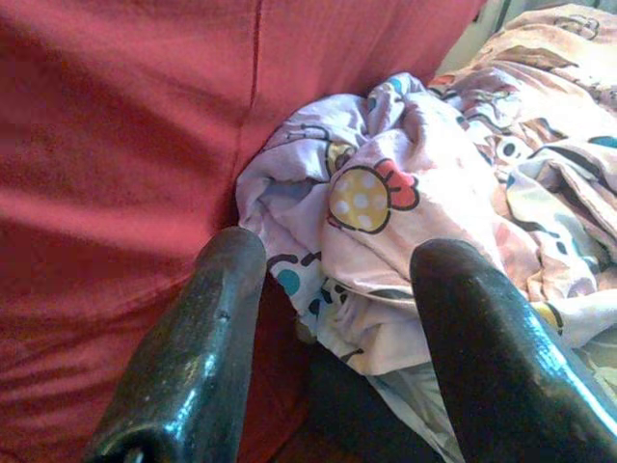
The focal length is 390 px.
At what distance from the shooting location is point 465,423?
0.075 m

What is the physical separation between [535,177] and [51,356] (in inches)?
19.07

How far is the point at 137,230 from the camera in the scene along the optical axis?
284 millimetres

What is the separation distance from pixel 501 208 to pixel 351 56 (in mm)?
248

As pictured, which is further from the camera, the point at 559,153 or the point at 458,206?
the point at 559,153

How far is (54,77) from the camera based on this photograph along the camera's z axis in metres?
0.176

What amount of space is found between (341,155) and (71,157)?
0.880 feet

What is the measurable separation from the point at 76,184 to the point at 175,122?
0.072 m

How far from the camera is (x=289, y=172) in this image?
0.405 metres

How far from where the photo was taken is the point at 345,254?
1.165 ft

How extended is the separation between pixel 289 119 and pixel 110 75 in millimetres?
258

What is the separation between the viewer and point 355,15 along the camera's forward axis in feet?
1.284

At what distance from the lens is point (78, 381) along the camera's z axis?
1.079 feet

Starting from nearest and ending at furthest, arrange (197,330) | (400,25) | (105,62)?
(197,330) → (105,62) → (400,25)

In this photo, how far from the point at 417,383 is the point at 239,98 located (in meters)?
0.334

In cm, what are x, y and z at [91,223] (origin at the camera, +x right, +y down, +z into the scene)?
(-13.5, -0.6, 24.5)

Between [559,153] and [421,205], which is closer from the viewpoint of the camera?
[421,205]

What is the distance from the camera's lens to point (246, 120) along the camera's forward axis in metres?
0.337

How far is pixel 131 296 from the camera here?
0.320 m

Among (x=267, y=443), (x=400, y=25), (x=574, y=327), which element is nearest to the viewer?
(x=574, y=327)

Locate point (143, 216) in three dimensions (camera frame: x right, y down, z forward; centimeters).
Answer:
(-11.9, -1.2, 28.4)

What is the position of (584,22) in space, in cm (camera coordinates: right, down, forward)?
(76.2, -57.6, 104.7)

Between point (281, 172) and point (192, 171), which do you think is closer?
point (192, 171)
